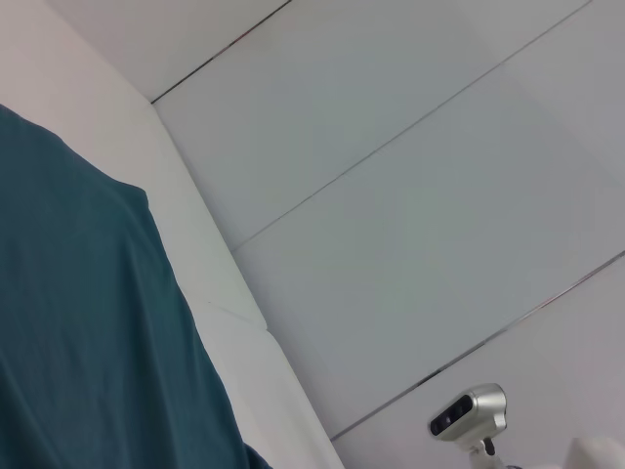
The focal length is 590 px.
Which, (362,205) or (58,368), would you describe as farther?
(362,205)

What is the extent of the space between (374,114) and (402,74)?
3.53 inches

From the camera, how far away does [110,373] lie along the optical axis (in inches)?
18.63

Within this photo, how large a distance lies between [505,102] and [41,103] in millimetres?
723

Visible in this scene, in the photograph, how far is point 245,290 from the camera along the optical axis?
1.02 meters

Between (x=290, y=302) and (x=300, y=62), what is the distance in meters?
0.48

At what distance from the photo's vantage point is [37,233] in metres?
0.51

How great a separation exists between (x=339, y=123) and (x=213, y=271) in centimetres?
38.8

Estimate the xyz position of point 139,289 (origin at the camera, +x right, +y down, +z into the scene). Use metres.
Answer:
(-0.165, 0.050, 0.589)

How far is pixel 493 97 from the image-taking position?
3.368ft

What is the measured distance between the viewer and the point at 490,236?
3.149 ft

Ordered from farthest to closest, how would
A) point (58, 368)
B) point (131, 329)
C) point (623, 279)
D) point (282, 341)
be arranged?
1. point (282, 341)
2. point (623, 279)
3. point (131, 329)
4. point (58, 368)

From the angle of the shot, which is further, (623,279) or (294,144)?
(294,144)

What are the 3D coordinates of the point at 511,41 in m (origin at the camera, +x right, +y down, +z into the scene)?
(0.356, -0.343, 1.044)

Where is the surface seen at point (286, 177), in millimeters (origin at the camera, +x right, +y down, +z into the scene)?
(-37, -116, 1120)

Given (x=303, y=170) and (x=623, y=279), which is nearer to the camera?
(x=623, y=279)

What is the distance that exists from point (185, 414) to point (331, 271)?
1.760 ft

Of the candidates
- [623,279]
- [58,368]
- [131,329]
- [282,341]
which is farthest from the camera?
[282,341]

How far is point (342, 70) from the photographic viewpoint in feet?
3.73

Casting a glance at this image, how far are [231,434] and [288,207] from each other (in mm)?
577

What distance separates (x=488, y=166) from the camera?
99.4 cm

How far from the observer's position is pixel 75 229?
57.5 centimetres

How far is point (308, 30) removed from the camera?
3.897 feet
